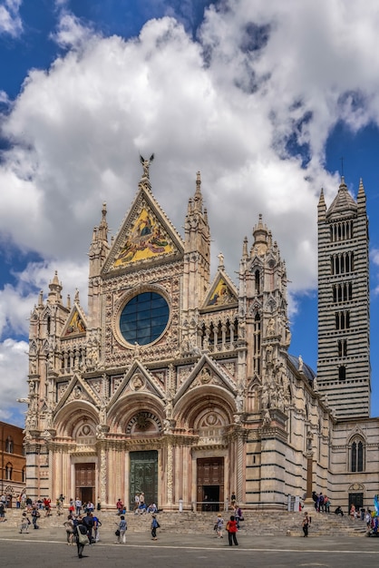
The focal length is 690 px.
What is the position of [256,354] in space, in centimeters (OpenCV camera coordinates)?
(376, 396, 3906)

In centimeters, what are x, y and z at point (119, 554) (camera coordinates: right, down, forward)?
(-224, 862, 2205)

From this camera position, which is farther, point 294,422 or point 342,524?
point 294,422

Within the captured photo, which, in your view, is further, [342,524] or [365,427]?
[365,427]

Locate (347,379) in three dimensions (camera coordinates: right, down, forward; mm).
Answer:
(14237, 8608, 62312)

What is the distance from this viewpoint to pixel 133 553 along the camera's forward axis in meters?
22.8

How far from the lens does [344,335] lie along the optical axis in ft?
209

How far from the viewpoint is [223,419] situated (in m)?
39.8

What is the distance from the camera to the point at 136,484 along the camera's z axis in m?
41.6

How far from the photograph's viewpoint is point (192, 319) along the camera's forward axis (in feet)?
136

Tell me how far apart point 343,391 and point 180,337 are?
25762 millimetres

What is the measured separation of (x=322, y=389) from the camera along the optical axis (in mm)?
62594

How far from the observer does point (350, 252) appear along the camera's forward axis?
66375mm

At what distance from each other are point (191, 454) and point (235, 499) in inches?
165

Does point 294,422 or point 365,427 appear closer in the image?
point 294,422

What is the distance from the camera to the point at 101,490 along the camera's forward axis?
41344 millimetres

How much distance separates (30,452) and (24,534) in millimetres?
12485

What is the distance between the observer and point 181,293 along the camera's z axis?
42625mm

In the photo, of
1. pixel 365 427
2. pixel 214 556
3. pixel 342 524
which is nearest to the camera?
pixel 214 556

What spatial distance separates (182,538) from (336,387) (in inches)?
1384

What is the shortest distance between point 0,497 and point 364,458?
94.1 feet

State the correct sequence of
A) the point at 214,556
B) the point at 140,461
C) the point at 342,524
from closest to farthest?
the point at 214,556, the point at 342,524, the point at 140,461

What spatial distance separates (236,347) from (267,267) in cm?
502
